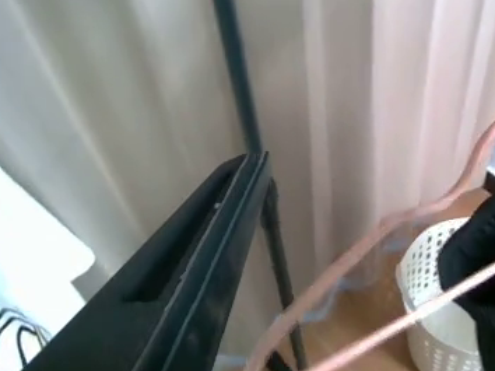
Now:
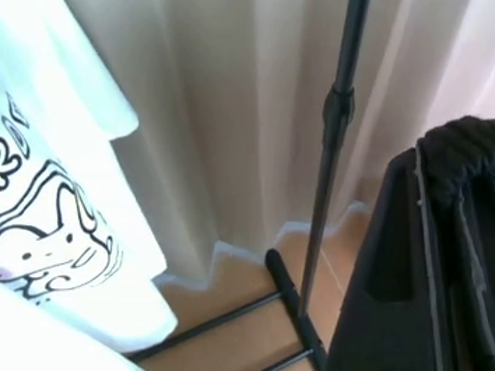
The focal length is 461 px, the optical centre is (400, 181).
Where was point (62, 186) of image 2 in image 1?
[21, 330]
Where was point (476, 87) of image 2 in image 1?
[410, 140]
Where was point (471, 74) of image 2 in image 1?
[401, 130]
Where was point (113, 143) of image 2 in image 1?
[75, 282]
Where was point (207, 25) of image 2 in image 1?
[138, 154]
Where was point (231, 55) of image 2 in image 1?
[167, 174]
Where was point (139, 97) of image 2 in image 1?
[90, 234]
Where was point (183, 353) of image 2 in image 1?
out of view
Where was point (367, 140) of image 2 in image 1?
[324, 216]
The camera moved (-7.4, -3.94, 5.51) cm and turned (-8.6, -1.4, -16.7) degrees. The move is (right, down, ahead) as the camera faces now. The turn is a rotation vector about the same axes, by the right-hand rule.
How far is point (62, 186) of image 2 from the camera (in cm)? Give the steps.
In image 1: (21, 330)
Lens distortion: small
With the camera's turn undone = (21, 330) rotated by (8.6, 1.4, 16.7) degrees = (30, 148)
Parallax in y = 148 - 186 = -38 px
Pixels from centre = 148 - 181 = -33 px
Depth = (focal length * move down - pixels from centre * move ahead) / parallax = (461 * (-3.94) - (-33) * 5.51) / (-38) = (-1816.34 - (-181.83)) / (-38) = -1634.51 / (-38) = 43.0 cm
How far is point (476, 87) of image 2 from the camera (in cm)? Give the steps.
In image 1: (410, 140)
Lens distortion: small
With the camera's turn undone = (410, 140) rotated by (8.6, 1.4, 16.7) degrees = (443, 76)
Parallax in x = 443 - 476 = -33 px
Pixels from centre = 443 - 400 = 43 px
Depth = (focal length * move right - pixels from centre * move ahead) / parallax = (461 * (-7.4) - 43 * 5.51) / (-33) = (-3411.4 - 236.93) / (-33) = -3648.33 / (-33) = 110.6 cm
